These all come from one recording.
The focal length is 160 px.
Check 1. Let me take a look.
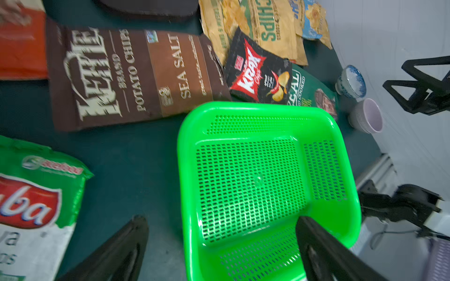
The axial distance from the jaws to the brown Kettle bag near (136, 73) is 23 centimetres.
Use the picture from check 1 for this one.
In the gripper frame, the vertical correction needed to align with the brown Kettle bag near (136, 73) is 6 centimetres up.
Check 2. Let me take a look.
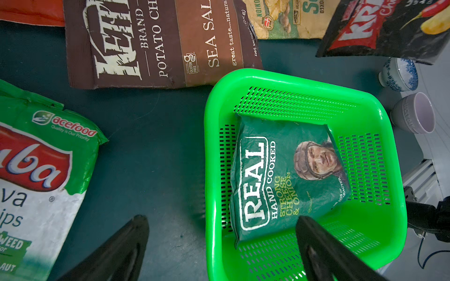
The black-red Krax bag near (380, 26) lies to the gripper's right.
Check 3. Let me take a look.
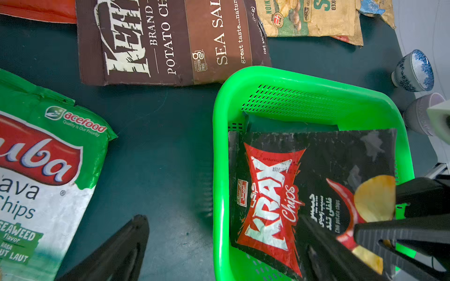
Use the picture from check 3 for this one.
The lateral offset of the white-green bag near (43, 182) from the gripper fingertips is 20 centimetres left.
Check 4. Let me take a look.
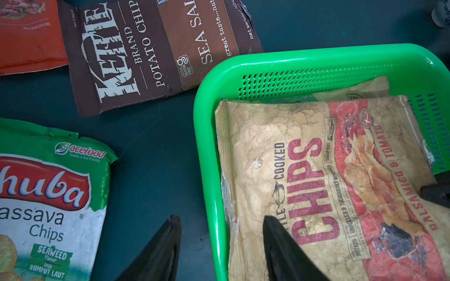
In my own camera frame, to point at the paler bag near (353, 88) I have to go up.
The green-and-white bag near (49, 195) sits 24 centimetres from the gripper's fingertips.
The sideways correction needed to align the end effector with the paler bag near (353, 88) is 22 centimetres right.
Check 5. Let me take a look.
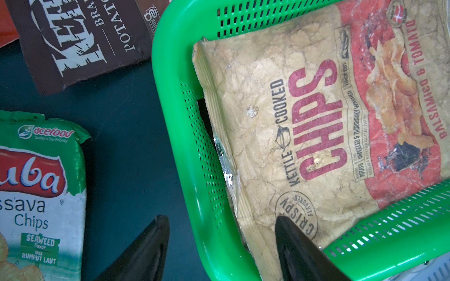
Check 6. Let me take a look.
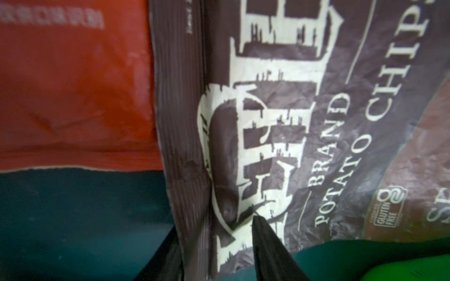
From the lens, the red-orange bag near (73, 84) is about 5 centimetres away.
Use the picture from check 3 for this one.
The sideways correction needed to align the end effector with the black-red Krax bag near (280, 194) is 7 centimetres right.
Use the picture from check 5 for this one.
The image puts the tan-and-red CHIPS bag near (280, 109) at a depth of 15 centimetres.
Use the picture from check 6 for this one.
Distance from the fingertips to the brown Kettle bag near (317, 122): 8 centimetres.
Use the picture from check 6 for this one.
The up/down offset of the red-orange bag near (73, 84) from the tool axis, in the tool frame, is 8 centimetres up.
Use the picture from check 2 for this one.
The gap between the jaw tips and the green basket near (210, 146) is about 8 centimetres.
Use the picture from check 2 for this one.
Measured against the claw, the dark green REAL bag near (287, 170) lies right.
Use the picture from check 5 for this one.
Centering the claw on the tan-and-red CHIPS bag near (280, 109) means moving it 5 centimetres right and 4 centimetres up.
